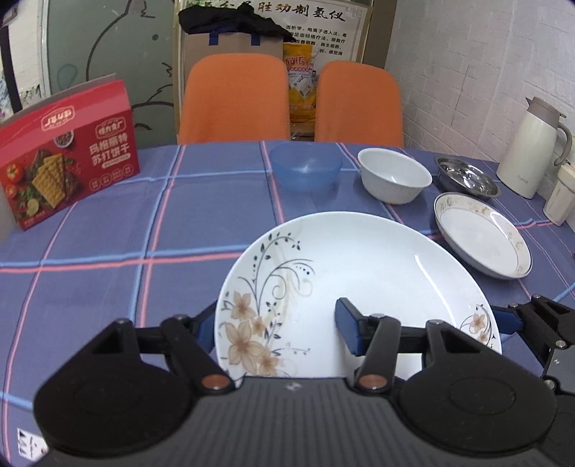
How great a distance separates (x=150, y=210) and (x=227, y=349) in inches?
10.17

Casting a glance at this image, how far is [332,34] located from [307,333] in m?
1.428

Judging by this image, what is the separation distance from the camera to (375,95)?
89.9cm

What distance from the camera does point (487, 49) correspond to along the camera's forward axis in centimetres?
56.3

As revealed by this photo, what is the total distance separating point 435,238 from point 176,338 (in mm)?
337

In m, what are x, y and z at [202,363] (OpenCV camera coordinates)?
(-0.027, 0.036, 0.067)

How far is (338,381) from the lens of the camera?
6.1 centimetres

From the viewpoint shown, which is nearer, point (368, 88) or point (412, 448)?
point (412, 448)

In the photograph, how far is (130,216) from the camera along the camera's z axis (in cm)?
29.1

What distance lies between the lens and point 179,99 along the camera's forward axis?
1112mm

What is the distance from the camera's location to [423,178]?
0.371 metres

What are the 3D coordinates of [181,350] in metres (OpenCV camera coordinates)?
(-0.036, 0.035, 0.073)

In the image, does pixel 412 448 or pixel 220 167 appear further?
pixel 220 167

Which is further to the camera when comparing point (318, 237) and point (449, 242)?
point (449, 242)

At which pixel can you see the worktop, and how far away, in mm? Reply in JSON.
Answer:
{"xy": [108, 230], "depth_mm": 268}

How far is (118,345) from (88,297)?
18.5cm

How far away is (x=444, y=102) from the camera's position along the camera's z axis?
85.6cm

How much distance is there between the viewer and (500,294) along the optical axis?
0.259 meters
